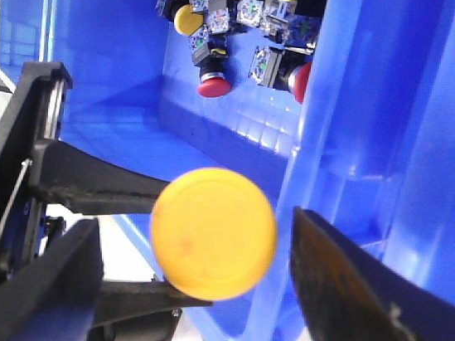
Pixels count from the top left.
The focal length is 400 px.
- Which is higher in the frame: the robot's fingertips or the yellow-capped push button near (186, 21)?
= the yellow-capped push button near (186, 21)
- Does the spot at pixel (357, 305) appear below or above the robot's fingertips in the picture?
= below
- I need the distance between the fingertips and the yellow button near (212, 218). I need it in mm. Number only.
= 9
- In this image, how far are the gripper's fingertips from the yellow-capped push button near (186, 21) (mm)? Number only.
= 382
